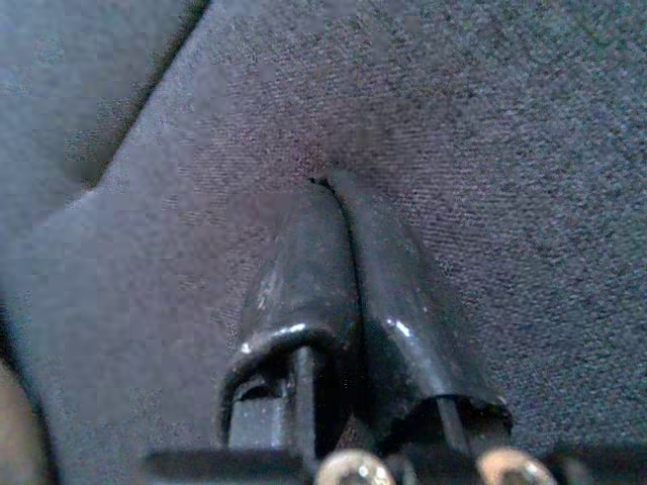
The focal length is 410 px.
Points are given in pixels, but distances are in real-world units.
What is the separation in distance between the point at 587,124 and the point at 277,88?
0.081m

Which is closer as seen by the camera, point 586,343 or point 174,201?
point 586,343

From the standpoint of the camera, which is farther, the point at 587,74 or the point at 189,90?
the point at 189,90

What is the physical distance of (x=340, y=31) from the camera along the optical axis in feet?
0.354

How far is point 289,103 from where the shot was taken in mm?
119

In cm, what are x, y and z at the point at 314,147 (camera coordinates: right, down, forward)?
(-0.3, -2.6, 11.7)

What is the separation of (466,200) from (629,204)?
0.031 metres

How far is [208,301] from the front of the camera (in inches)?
5.89

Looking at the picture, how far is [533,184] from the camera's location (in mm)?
89

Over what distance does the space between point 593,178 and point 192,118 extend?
125mm

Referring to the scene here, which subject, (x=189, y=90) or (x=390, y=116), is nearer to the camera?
(x=390, y=116)

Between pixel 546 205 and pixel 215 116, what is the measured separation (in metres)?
0.105

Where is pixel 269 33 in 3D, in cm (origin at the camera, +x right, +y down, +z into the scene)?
(-1.7, -6.1, 12.1)

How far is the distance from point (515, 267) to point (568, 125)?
32 mm

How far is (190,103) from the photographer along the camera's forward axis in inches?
5.77

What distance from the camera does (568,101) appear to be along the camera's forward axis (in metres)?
0.086

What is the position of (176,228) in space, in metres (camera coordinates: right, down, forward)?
(-0.057, -0.003, 0.157)

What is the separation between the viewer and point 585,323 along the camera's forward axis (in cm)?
8.5

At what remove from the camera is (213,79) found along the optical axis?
13.7 cm

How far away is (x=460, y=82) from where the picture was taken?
9.5cm
